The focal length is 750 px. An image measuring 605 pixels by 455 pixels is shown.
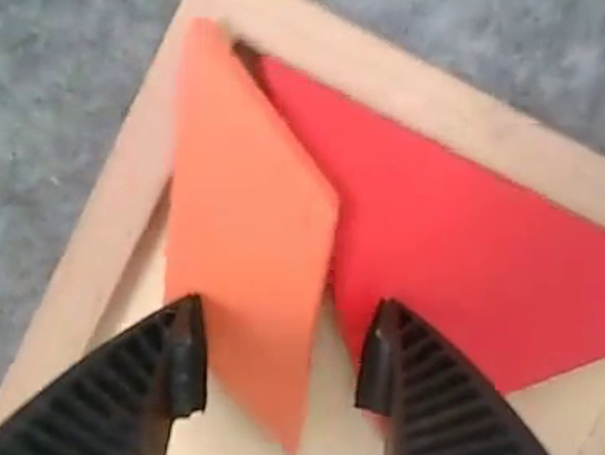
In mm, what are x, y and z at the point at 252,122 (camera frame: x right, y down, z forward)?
(-8, -16, 118)

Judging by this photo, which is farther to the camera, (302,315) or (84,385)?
(302,315)

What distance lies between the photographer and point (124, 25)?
124 mm

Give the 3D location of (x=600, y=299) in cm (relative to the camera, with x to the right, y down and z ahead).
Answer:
(5.2, 1.2, 13.7)

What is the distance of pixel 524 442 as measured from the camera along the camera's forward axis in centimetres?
9.6

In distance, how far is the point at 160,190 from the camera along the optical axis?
0.126m

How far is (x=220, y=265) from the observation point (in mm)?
128

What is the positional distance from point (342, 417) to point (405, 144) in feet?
0.175

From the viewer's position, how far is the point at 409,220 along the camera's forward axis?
0.429 feet

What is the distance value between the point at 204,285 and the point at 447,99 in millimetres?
51

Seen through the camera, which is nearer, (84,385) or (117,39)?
(84,385)

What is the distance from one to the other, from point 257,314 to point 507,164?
4.9 centimetres

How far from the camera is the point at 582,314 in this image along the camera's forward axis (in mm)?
137

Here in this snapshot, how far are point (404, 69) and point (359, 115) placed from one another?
10mm

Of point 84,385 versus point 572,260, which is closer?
point 84,385

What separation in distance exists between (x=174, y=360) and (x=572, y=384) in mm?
80

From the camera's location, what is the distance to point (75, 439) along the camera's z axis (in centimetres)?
9.1

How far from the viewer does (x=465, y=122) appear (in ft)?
0.416

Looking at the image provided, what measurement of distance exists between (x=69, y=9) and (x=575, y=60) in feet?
0.288

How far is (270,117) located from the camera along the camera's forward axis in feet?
0.389

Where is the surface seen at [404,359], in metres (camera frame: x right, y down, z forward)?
(0.015, 0.019, 0.111)
